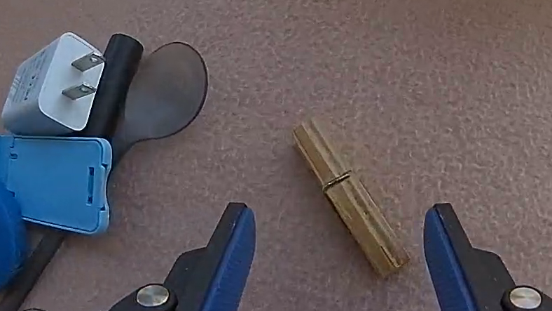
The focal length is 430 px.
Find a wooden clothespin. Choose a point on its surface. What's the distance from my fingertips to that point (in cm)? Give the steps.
Where the fingertips would meet: at (341, 221), depth ≈ 12.9 cm
Wooden clothespin: at (353, 201), depth ≈ 13.8 cm
Ahead = object depth - fingertip depth = 13.8 - 12.9 = 0.9 cm
Right of the fingertips ≈ 0.4 cm
Down from the fingertips ≈ -0.4 cm
Total distance = sqrt(ahead^2 + right^2 + down^2) = sqrt(0.9^2 + 0.4^2 + (-0.4)^2) = 1.1 cm
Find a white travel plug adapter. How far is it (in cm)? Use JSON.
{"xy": [53, 87], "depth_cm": 13.6}
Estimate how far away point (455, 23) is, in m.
0.183
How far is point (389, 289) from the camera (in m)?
0.135
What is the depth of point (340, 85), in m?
0.170
